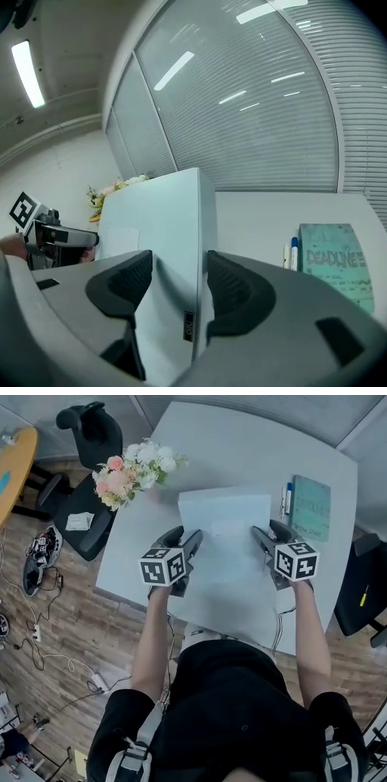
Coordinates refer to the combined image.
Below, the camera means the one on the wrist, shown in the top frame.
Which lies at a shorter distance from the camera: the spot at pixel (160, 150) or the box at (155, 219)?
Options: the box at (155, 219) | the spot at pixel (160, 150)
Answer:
the box at (155, 219)
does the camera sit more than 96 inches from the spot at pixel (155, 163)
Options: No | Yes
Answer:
No
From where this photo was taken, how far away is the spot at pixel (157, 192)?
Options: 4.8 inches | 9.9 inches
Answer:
4.8 inches
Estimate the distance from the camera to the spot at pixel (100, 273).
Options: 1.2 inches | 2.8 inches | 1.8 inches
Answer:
1.8 inches
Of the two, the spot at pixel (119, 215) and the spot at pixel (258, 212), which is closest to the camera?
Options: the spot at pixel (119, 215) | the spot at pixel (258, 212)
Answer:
the spot at pixel (119, 215)
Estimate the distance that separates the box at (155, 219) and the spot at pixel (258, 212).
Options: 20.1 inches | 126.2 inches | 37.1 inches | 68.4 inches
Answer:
20.1 inches
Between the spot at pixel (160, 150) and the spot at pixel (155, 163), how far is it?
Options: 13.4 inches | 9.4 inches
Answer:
9.4 inches
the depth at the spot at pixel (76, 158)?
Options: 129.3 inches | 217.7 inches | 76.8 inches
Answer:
76.8 inches
